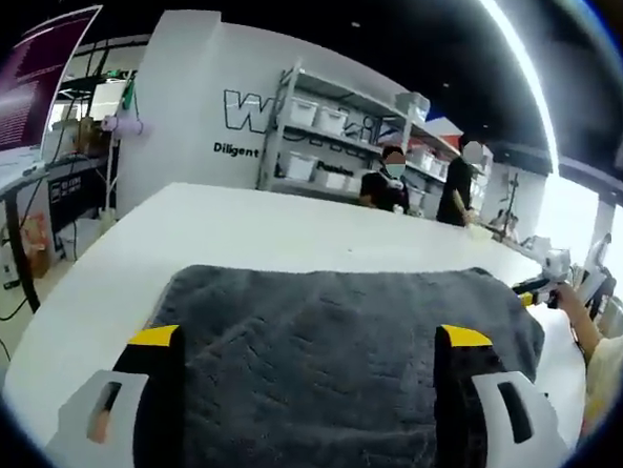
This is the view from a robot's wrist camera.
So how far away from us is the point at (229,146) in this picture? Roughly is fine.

226cm

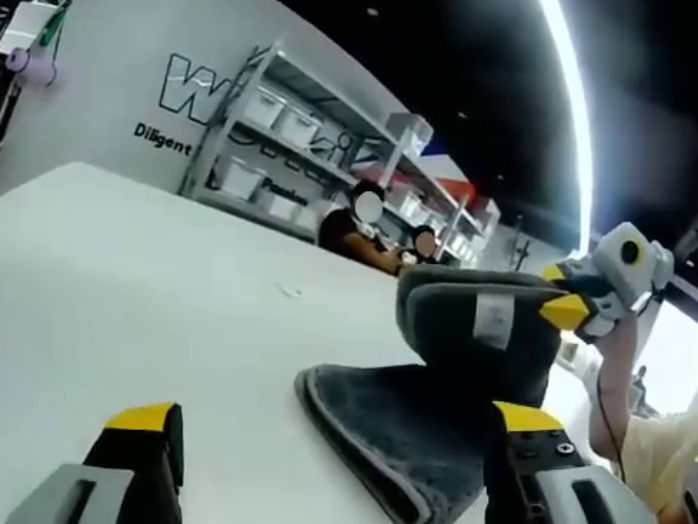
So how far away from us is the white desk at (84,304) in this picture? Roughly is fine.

16cm

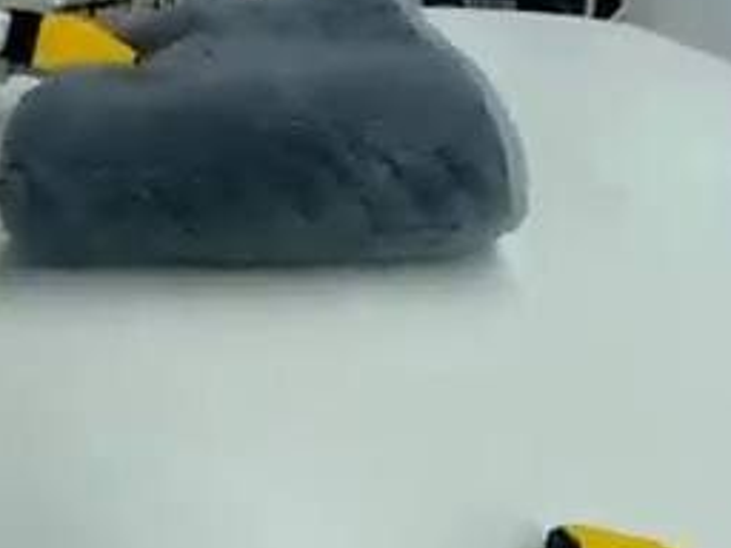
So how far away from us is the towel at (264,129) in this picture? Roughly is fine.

19cm

